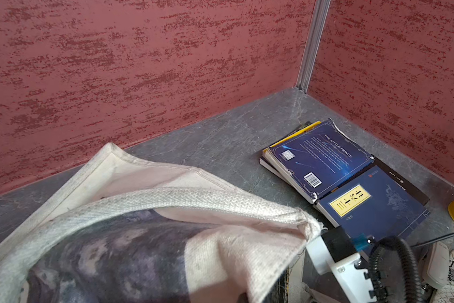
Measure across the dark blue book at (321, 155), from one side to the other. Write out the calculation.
True span ≈ 14.3 cm
Edge pixels: (305, 132), (341, 183)
Apparent span = √((341 - 305)² + (183 - 132)²) = 62 px
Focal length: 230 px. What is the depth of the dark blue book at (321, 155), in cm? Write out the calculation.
Distance = focal length × true span / apparent span = 230 × 14.3 / 62 = 53.0 cm
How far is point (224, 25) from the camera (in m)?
0.548
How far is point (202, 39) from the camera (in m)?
0.530
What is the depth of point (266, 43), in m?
0.667
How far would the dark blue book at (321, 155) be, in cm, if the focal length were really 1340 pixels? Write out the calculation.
Distance = focal length × true span / apparent span = 1340 × 14.3 / 62 = 309.1 cm
